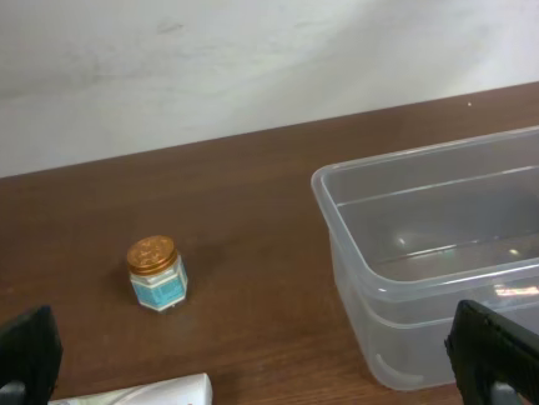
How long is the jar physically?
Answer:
~5.8 centimetres
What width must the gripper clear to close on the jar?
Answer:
~4.1 centimetres
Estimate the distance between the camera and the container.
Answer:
~33.7 centimetres
